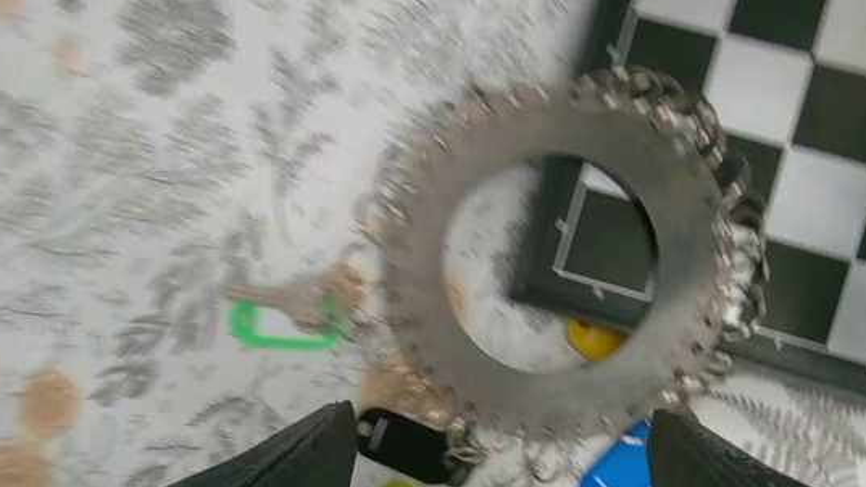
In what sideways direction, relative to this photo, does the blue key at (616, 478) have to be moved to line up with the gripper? left
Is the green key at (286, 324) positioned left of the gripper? yep
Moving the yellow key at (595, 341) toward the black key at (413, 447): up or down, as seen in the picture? down
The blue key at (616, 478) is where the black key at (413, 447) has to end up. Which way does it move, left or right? right
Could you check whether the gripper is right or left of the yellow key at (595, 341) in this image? left
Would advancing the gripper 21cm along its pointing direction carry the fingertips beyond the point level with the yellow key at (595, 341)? yep
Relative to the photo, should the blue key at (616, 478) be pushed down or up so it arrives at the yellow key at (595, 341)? up
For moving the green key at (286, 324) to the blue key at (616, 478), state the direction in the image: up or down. down
